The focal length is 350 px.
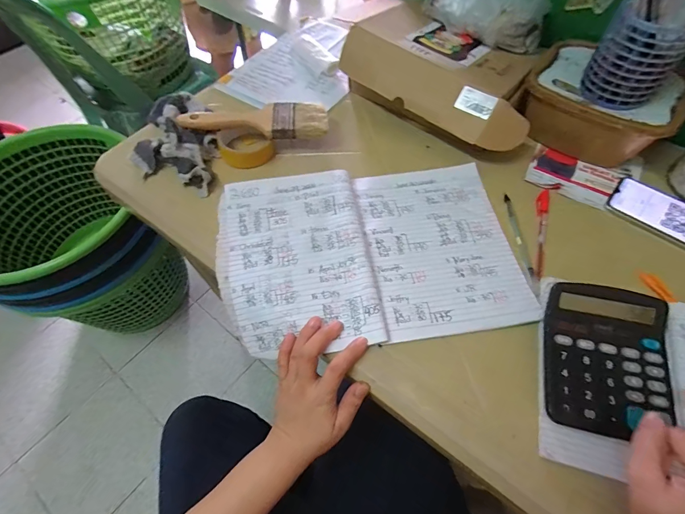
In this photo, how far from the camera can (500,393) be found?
0.367 m

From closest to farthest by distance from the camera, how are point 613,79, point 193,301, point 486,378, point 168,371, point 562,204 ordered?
1. point 486,378
2. point 613,79
3. point 562,204
4. point 168,371
5. point 193,301

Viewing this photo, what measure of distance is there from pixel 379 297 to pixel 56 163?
101.9 cm

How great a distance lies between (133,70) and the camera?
1.004 metres

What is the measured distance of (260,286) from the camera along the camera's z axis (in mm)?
429

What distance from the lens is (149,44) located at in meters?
0.977

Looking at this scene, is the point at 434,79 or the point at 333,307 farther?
the point at 434,79

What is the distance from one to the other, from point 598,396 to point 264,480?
0.349 m

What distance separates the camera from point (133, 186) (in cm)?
53.5

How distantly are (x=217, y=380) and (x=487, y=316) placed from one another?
2.941ft

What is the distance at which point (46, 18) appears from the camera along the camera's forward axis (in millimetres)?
853

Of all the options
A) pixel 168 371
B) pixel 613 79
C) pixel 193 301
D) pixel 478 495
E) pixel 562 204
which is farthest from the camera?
pixel 193 301

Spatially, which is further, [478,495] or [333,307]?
[478,495]

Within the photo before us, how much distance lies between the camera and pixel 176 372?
1065 millimetres

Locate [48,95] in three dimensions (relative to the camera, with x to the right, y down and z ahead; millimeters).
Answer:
(-1599, -881, 1918)

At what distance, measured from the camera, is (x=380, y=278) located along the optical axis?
1.434 feet

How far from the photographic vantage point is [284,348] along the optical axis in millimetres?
403

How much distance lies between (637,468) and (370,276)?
11.42 inches

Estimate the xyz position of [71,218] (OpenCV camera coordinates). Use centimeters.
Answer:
(-80.7, -11.5, 105.2)

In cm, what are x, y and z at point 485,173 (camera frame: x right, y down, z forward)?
(20.9, -12.3, 51.7)

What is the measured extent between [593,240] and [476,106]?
0.818 ft

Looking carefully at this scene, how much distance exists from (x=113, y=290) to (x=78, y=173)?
1.346 feet
